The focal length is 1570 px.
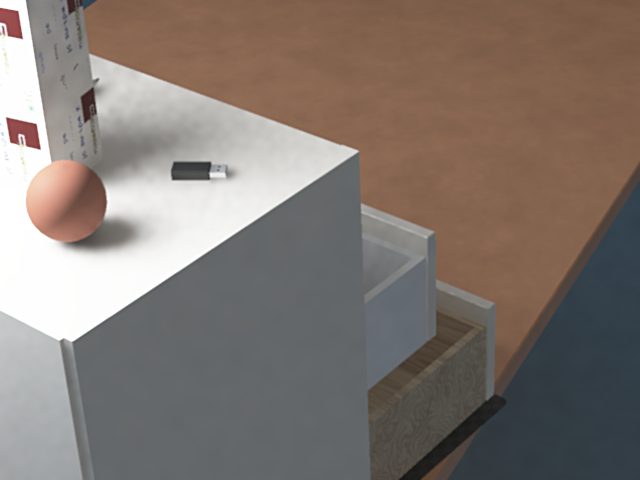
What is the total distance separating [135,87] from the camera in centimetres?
129.7

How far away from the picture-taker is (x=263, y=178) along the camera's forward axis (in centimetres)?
116.5

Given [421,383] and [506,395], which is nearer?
[421,383]

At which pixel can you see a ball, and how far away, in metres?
(66,201), 1.067 metres

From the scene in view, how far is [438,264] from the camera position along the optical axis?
179.7cm

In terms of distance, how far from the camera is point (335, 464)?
131.5 cm

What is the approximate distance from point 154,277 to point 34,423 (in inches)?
5.22

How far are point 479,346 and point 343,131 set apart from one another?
0.621 m

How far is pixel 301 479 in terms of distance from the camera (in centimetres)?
128.0

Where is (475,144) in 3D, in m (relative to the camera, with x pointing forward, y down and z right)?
(2.024, -0.123, 0.200)

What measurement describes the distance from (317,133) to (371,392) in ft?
1.888

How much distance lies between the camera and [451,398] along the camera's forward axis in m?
1.501

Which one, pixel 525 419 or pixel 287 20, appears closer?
pixel 287 20

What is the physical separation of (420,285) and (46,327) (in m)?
0.453

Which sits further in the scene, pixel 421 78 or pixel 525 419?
pixel 525 419

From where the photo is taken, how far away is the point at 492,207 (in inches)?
74.59

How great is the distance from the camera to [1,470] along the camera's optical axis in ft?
3.752

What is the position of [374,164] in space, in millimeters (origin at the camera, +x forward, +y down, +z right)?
(1993, -96, 69)
